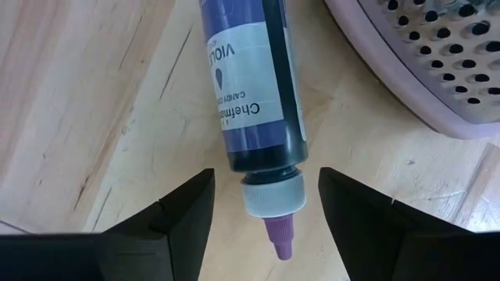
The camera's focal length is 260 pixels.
(1) How far off are the gripper fingertips from the violet food-colouring bottle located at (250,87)?
1: 20mm
2: 29mm
3: 14mm
4: 42mm
Solution: 4
